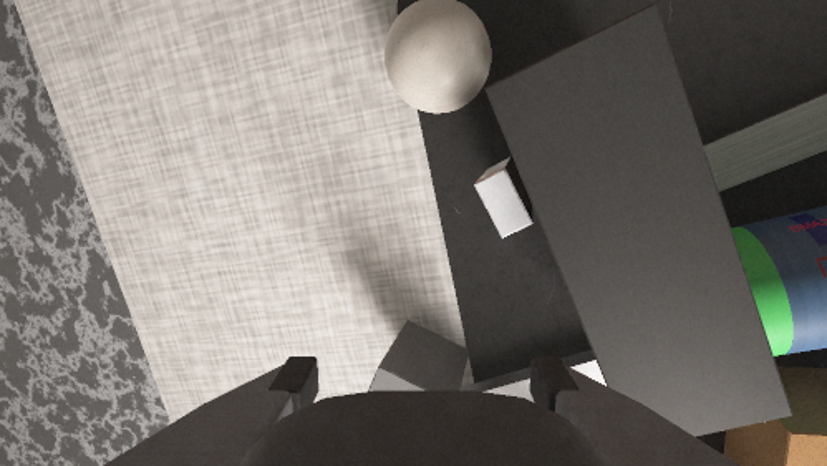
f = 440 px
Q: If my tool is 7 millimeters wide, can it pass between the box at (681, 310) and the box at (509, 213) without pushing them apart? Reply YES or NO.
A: NO
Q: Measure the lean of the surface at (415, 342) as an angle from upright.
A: About 0 deg
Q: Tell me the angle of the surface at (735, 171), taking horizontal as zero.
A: About 0 deg
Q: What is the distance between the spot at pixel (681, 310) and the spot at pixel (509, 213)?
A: About 78 millimeters
